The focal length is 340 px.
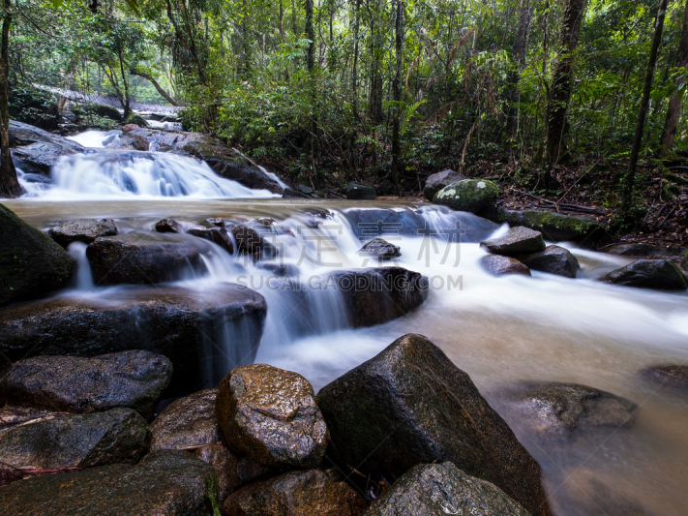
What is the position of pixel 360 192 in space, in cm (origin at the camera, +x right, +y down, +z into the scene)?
(53, -209, 1064)

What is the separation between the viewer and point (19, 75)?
1382 centimetres

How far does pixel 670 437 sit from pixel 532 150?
30.9 feet

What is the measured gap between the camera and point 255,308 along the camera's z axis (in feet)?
10.5

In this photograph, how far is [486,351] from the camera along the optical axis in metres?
3.63

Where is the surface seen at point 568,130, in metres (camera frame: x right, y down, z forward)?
(5.80, -3.30, 8.59)

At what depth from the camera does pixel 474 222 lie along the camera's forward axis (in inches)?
313

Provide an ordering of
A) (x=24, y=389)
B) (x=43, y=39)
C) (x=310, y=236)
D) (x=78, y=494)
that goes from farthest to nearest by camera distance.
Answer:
1. (x=43, y=39)
2. (x=310, y=236)
3. (x=24, y=389)
4. (x=78, y=494)

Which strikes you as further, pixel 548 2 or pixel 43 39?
pixel 43 39

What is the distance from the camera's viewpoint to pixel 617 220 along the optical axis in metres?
6.82

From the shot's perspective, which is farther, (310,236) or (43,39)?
(43,39)

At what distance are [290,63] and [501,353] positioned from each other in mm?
12380

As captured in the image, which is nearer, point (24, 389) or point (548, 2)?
point (24, 389)

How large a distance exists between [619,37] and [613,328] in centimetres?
1317

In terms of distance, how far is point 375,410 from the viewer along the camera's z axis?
6.19ft

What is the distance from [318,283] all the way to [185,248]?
1.56 meters

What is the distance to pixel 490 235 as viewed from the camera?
7.67 metres

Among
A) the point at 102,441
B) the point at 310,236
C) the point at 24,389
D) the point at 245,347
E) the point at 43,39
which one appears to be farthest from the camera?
the point at 43,39

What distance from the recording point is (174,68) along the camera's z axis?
14978 millimetres

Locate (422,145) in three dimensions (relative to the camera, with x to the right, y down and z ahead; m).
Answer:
(2.72, -3.88, 11.57)

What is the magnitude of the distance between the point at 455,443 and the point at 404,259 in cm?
474

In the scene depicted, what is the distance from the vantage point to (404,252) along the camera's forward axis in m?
6.71

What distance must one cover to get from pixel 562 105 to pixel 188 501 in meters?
9.94
